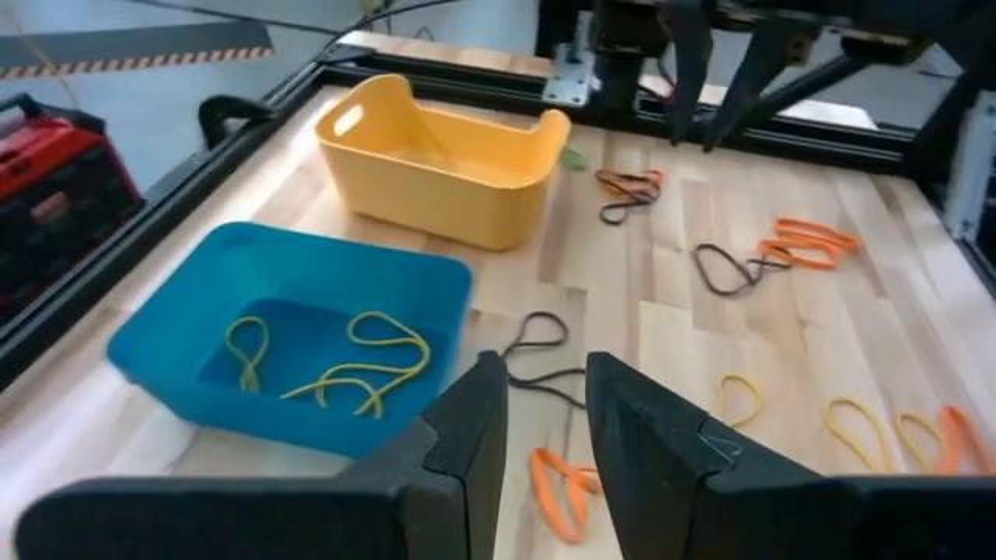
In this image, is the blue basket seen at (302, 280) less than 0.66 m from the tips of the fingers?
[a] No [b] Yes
b

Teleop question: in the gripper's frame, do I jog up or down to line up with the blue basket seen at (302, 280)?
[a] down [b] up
a

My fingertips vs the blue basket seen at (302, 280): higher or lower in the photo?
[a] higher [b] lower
b

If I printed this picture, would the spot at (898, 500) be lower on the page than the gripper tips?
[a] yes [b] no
a

